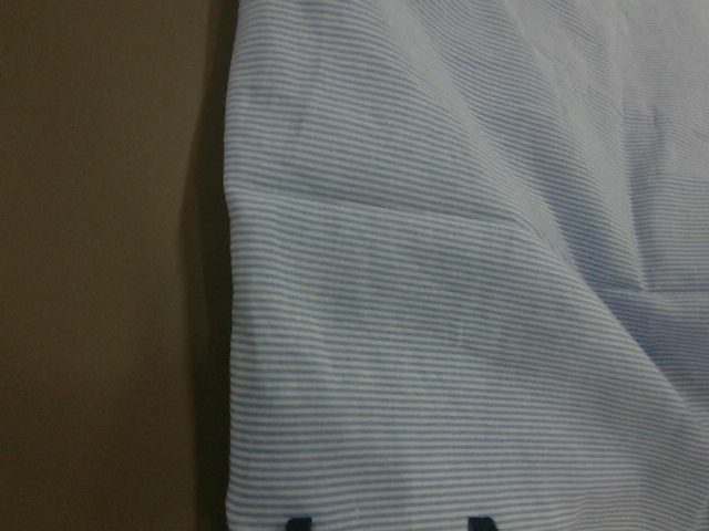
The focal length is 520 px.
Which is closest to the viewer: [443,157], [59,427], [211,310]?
[59,427]

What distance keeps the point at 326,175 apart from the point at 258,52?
0.159 feet

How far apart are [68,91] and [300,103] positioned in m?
0.072

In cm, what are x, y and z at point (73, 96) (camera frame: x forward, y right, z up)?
(15.9, -8.7, 5.3)

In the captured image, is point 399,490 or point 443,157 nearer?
point 399,490

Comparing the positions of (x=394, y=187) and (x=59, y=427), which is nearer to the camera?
(x=59, y=427)

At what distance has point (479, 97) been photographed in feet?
0.759

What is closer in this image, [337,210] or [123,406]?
[123,406]

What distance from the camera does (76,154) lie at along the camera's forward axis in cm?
15.7

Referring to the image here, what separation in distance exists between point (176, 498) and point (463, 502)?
9.3cm

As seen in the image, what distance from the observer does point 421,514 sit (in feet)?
0.537

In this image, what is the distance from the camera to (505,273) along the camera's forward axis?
19.3cm

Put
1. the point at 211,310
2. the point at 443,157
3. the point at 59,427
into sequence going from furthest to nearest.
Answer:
1. the point at 443,157
2. the point at 211,310
3. the point at 59,427

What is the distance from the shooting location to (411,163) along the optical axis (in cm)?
18.3

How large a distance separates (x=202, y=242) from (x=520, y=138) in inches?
6.04

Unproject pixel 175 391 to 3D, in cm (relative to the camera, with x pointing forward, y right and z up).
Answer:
(15.8, -5.5, -3.8)

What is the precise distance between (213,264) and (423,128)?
0.089 meters

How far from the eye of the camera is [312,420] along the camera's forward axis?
154mm

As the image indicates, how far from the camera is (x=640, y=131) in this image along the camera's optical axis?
28.6 centimetres

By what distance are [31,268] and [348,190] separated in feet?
0.322

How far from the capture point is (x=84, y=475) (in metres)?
0.143

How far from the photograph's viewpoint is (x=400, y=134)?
0.183 m

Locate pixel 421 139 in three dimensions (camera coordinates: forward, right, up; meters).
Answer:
(0.186, 0.024, 0.047)
